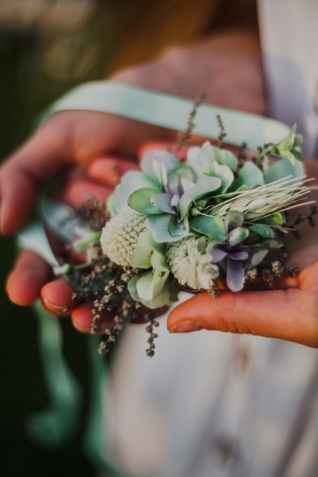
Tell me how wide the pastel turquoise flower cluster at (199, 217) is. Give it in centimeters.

6.8

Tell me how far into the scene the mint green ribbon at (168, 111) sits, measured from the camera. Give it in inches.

10.8

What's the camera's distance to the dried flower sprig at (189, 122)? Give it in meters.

0.227

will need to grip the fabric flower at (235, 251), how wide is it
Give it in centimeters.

3.4

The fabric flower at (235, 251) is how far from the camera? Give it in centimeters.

18.9

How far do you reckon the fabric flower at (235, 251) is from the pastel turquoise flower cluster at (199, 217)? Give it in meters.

0.022

